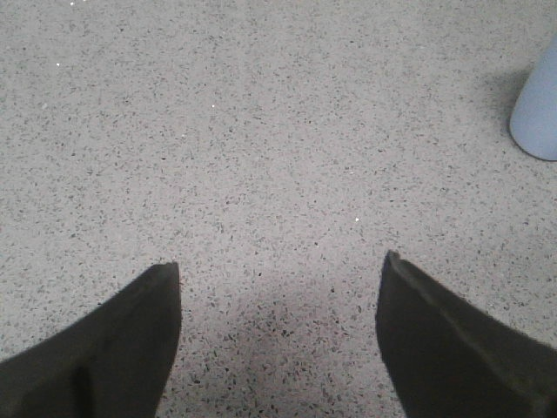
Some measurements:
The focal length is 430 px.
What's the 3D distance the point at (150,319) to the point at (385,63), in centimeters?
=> 33.5 centimeters
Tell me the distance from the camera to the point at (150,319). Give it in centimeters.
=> 9.6 centimeters
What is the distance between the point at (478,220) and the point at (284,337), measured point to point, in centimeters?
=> 16.0 centimeters
